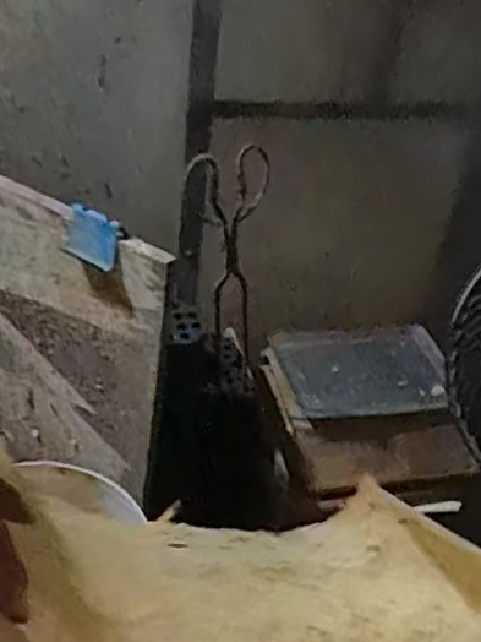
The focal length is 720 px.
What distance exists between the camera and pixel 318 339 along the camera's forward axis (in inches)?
53.01

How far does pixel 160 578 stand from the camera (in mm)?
610

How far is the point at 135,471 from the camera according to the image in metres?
1.006

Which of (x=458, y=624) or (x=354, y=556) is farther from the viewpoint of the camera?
(x=354, y=556)

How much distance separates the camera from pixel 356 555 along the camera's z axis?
2.185ft

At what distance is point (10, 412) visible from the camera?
1.087m

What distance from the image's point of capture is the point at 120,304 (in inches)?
33.86

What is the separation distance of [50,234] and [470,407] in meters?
0.523

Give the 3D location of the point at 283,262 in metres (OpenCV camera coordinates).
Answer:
(0.095, -0.125, 1.603)

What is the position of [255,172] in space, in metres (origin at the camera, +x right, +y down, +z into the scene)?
(0.020, -0.187, 0.944)

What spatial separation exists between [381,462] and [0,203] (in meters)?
0.715

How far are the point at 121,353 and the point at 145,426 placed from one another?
0.111 metres

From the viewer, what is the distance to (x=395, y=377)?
1308mm

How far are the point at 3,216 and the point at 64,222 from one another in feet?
0.339

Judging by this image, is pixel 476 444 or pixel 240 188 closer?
pixel 476 444

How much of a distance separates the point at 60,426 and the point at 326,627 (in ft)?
1.865

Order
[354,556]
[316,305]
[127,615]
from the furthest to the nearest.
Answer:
[316,305], [354,556], [127,615]

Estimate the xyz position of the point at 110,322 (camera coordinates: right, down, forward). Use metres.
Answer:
(-0.157, 0.004, 0.883)

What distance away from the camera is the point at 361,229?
1562 mm

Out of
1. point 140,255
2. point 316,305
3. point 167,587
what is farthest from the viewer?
point 316,305

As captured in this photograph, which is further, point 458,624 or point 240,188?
point 240,188

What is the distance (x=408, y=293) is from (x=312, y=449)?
674mm

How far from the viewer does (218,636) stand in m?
0.552
